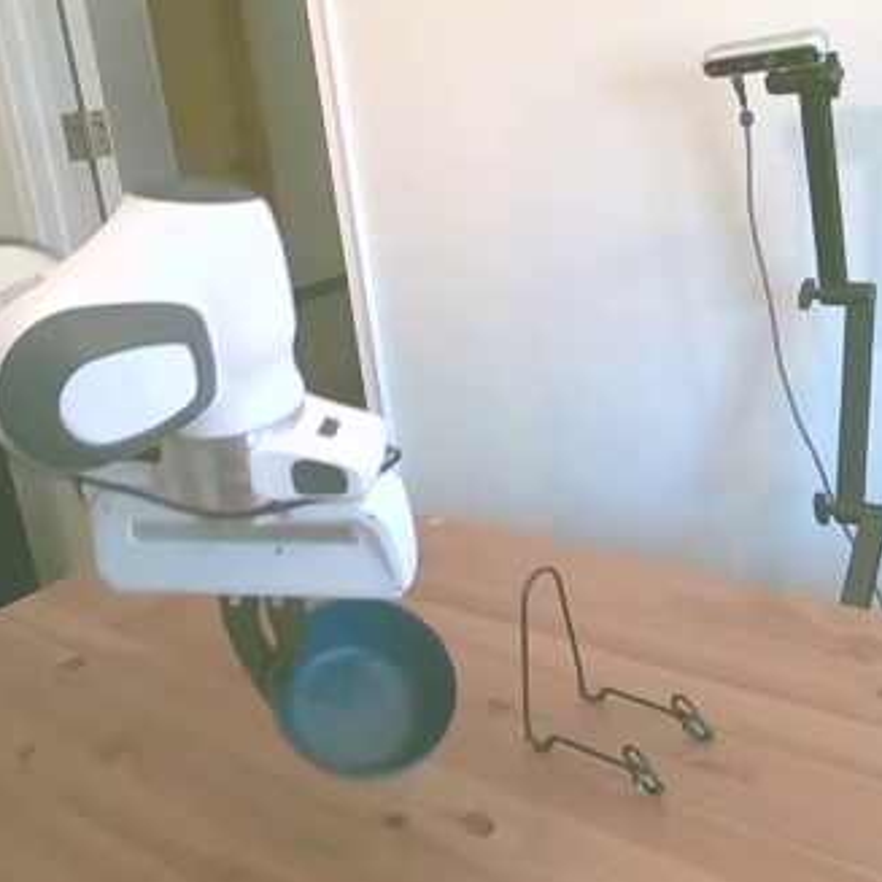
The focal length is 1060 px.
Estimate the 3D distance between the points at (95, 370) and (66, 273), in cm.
6.0
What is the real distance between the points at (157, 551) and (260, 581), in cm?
6.6
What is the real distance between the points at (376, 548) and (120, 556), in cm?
16.4
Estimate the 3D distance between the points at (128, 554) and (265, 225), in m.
0.23
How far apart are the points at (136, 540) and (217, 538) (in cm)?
5.2
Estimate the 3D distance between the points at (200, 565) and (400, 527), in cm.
12.9
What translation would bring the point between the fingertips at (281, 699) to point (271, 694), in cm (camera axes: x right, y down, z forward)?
-0.5, -0.8, -1.5
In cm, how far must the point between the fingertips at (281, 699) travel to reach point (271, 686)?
2.3
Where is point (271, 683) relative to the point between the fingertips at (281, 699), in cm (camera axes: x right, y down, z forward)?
-0.5, -1.6, -1.8
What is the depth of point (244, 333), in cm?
56.1
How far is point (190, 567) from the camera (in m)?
0.65
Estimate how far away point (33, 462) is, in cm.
51.3
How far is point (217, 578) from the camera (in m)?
0.65
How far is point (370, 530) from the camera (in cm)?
61.5
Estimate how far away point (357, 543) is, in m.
0.62
